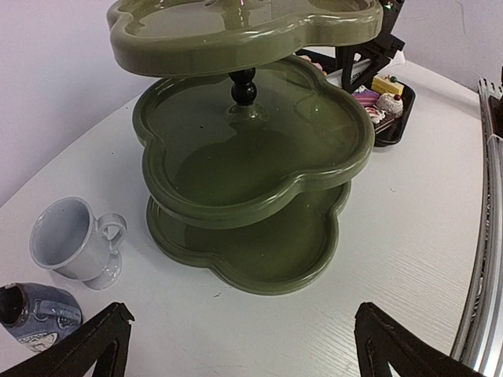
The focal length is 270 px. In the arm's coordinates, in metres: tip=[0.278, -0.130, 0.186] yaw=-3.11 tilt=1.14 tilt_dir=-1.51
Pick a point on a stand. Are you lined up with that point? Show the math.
Stand: at (275, 263)
Going straight down, the gripper lands at: (257, 352)
Gap right in the picture ~ 0.022 m
Gap up in the picture ~ 0.099 m
Picture right, in the arm's axes = (cos(yaw), sin(yaw)) = (cos(-3.11), sin(-3.11)) = (-1.000, -0.032)
Picture up, in the arm's axes = (-sin(yaw), cos(yaw)) = (0.032, -1.000)
Move = gap right * picture right + gap up * picture up = 0.022 * (-1.000, -0.032) + 0.099 * (0.032, -1.000) = (-0.019, -0.100) m
Goal = tip + move = (0.278, -0.130) + (-0.019, -0.100) = (0.259, -0.230) m
Length of the move = sqrt((-0.019)**2 + (-0.100)**2) = 0.102 m
Lined up (within 0.02 m)? 0.102 >= 0.02, so no
